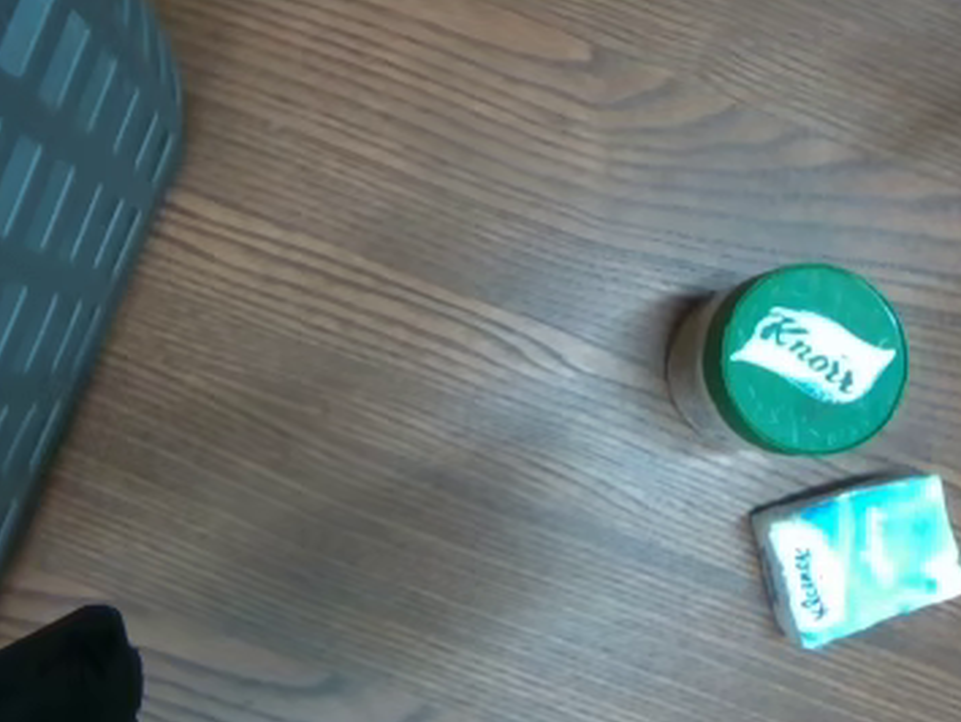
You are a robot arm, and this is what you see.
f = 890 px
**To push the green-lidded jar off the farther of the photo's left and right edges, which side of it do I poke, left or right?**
right

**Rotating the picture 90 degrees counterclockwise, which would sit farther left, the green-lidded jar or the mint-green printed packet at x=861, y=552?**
the green-lidded jar

